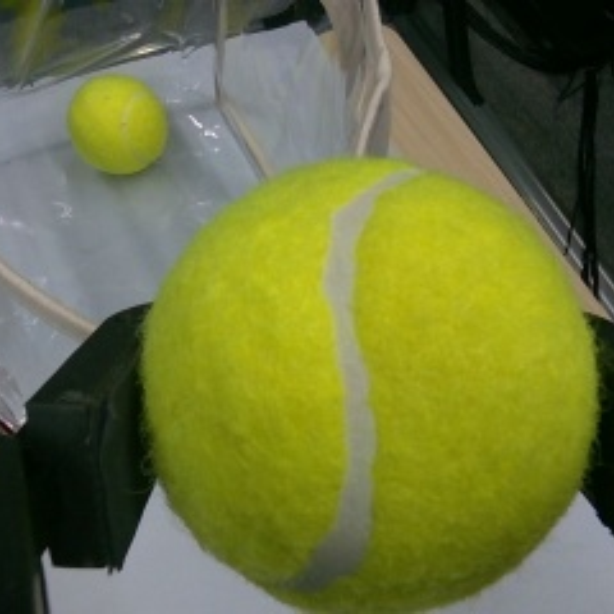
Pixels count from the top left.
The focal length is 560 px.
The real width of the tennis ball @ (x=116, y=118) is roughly 6.5 centimetres.
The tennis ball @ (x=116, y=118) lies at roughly 36.2 centimetres from the camera.
